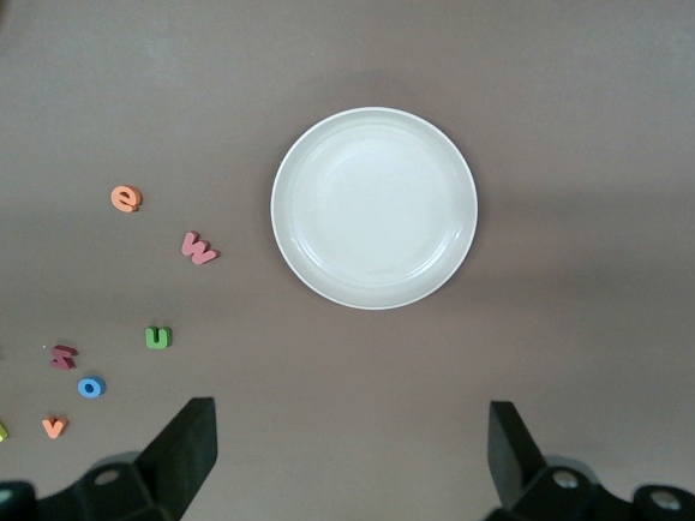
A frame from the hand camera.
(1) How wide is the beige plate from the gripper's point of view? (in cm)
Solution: 19.9cm
